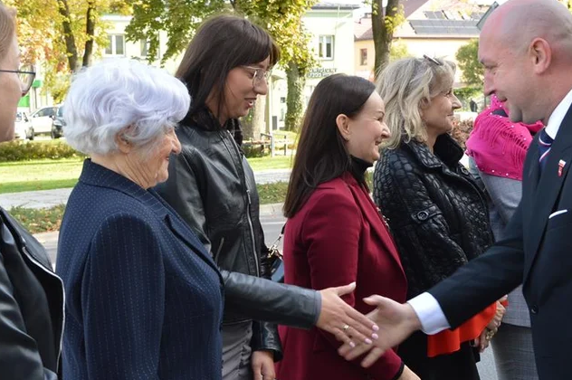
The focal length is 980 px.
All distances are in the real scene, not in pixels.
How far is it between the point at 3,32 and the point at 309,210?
157 centimetres

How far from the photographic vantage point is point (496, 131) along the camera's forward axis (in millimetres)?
4309

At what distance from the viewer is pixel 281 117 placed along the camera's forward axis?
230ft

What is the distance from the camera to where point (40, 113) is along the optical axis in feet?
180

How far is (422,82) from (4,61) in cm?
220

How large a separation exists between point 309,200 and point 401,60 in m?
0.97

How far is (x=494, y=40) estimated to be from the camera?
113 inches

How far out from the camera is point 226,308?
10.4 ft

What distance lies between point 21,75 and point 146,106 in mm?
395

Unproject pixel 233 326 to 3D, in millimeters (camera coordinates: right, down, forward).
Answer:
(-180, 471, 3358)

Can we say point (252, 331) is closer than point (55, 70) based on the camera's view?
Yes

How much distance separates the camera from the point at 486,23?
291cm

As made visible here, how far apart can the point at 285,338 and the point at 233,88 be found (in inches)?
38.7

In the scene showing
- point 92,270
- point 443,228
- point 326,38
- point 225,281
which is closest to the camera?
point 92,270

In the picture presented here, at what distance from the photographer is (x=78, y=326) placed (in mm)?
2550

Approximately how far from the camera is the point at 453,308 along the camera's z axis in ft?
11.0

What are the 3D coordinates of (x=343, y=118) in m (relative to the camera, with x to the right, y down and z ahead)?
(0.21, -0.27, 3.69)

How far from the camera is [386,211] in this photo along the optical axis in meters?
3.93

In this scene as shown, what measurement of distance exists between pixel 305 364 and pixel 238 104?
98cm

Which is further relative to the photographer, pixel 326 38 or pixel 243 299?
pixel 326 38

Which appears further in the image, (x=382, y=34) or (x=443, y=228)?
(x=382, y=34)

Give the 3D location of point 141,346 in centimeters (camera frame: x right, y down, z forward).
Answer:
(-36, 39, 241)

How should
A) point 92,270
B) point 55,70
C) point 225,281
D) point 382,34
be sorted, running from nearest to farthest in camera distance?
1. point 92,270
2. point 225,281
3. point 382,34
4. point 55,70
